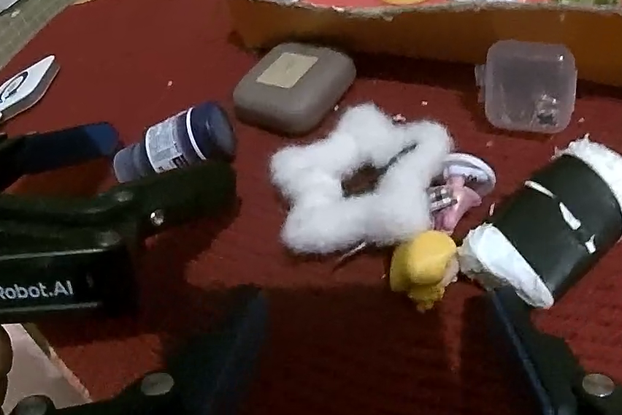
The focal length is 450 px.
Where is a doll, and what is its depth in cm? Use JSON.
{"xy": [424, 264], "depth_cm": 12.6}
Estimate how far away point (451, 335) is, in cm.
12.6
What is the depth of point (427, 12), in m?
0.16
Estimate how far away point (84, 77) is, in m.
0.30
